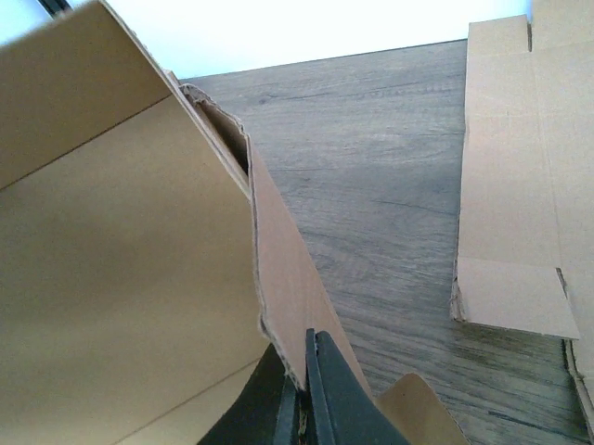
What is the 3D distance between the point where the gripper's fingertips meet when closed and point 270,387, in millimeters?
31

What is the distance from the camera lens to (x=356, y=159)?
35.8cm

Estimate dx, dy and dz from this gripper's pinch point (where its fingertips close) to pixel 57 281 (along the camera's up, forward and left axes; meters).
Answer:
(0.004, 0.089, 0.124)

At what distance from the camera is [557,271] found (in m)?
0.220

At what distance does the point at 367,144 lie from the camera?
36.7 cm

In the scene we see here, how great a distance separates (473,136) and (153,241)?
0.267m

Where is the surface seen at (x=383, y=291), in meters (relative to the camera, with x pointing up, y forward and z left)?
(-0.049, 0.259, -0.063)

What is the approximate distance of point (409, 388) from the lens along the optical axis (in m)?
0.207

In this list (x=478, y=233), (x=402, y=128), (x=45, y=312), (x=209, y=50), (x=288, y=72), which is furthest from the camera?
(x=209, y=50)

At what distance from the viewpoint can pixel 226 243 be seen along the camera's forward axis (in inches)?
7.39

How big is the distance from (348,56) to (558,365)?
1.567 feet

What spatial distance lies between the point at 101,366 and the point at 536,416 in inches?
9.44

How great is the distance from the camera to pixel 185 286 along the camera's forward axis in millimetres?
198

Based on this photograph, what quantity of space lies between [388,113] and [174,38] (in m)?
0.444

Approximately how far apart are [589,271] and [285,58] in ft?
1.665

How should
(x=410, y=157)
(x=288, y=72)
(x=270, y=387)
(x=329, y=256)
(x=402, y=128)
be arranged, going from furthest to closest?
(x=288, y=72), (x=402, y=128), (x=410, y=157), (x=329, y=256), (x=270, y=387)

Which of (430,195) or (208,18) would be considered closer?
(430,195)

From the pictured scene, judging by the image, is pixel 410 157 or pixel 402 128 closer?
pixel 410 157

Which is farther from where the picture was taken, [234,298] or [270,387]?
[234,298]

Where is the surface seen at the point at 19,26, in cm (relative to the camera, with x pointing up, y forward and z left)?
(34.2, 62.6, 47.9)

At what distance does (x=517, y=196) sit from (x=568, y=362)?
0.117 metres

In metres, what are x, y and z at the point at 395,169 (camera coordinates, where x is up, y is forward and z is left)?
(0.049, 0.331, -0.092)

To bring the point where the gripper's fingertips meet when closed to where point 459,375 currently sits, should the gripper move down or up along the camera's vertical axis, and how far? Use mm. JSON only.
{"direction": "down", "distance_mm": 55}

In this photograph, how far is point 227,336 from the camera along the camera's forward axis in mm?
214

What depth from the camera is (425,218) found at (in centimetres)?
28.6

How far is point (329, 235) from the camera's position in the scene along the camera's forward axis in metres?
0.308

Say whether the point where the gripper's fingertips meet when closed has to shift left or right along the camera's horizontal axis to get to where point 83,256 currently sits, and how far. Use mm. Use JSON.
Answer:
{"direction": "left", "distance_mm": 108}
